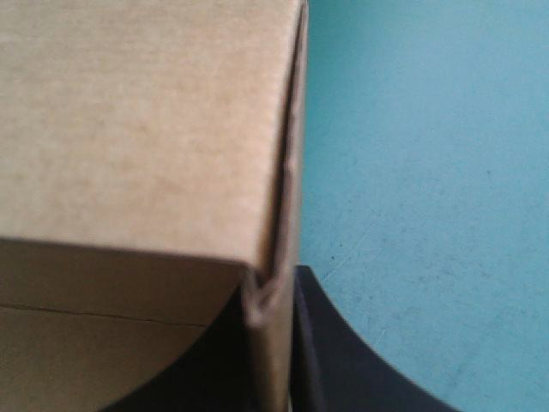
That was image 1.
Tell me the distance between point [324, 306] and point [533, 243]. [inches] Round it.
8 inches.
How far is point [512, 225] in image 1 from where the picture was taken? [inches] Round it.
10 inches.
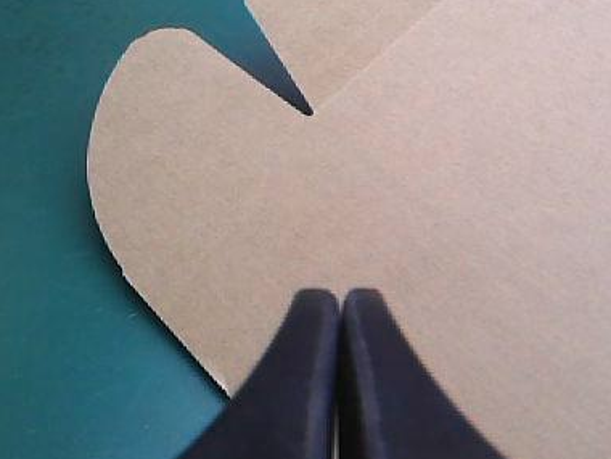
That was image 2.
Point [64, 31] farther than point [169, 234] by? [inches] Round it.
4 inches.
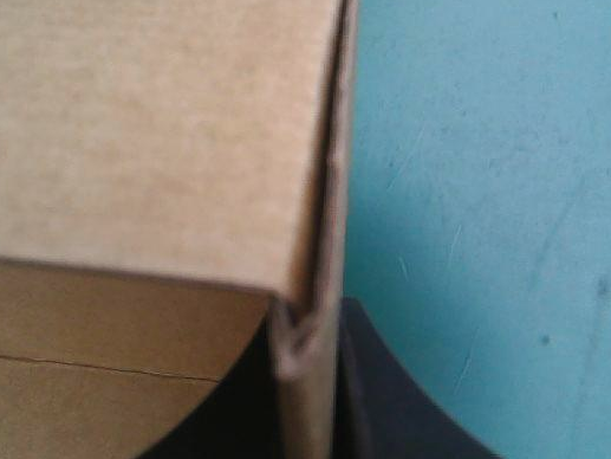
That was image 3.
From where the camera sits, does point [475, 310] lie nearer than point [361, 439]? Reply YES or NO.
NO.
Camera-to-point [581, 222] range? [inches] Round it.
11 inches.
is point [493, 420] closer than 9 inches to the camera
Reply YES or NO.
NO.
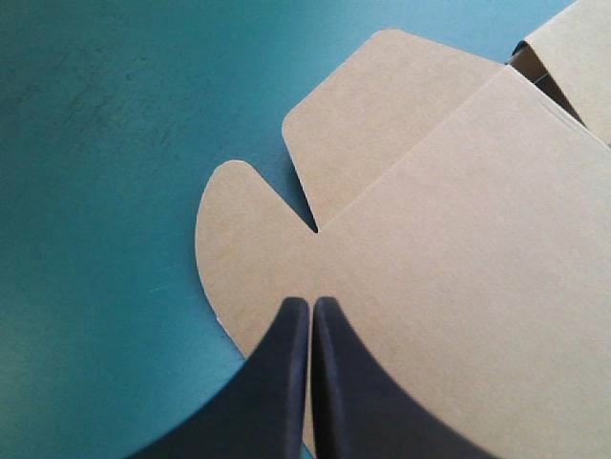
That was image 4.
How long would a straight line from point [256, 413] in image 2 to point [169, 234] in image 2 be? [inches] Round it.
10 inches.
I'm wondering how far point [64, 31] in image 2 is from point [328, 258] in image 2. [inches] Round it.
8 inches.
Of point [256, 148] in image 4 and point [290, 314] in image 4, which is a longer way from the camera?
Point [256, 148] in image 4.
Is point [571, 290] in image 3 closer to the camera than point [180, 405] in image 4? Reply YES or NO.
YES.
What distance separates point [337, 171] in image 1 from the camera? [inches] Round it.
11 inches.
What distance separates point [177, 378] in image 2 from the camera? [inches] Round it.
11 inches.
